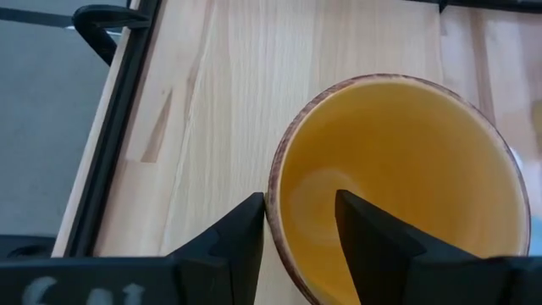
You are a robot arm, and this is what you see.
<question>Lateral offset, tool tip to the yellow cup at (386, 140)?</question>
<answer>1.7 inches right, roughly.</answer>
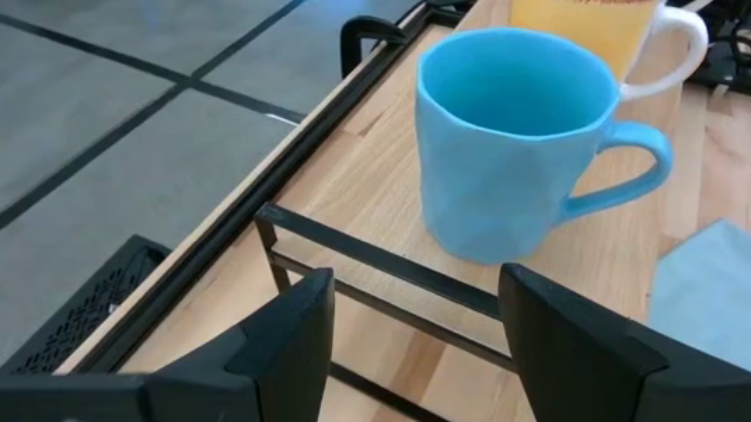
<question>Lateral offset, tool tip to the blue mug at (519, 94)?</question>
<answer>2.5 inches right, roughly.</answer>
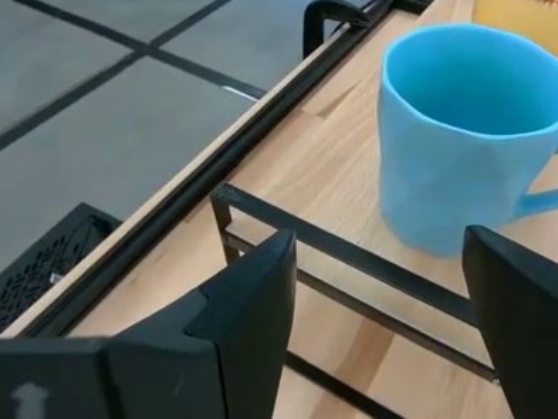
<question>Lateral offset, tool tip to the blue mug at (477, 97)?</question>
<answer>2.6 inches right, roughly.</answer>
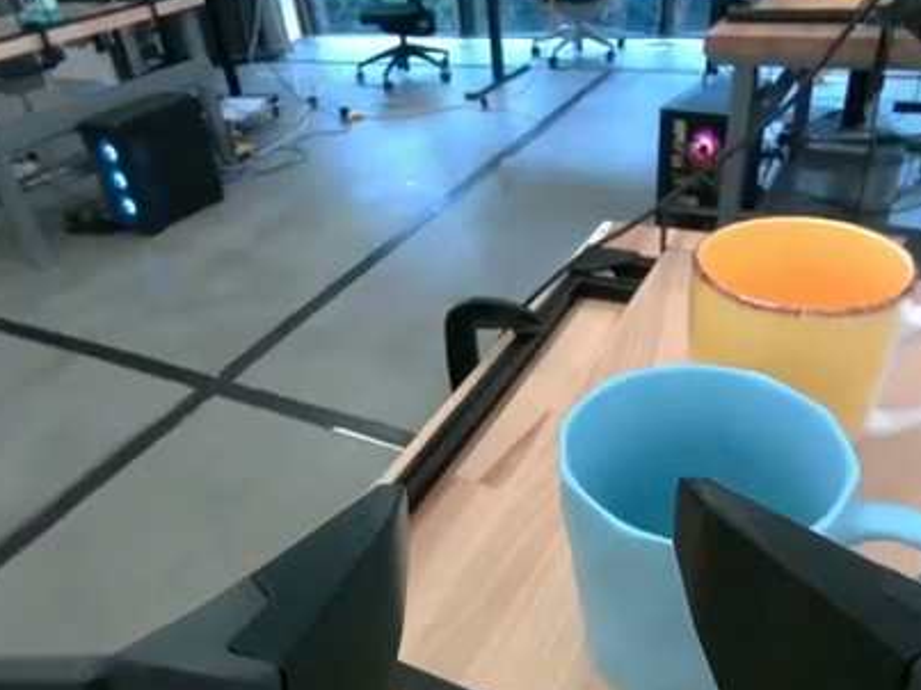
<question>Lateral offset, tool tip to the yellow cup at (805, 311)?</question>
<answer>4.5 inches right, roughly.</answer>
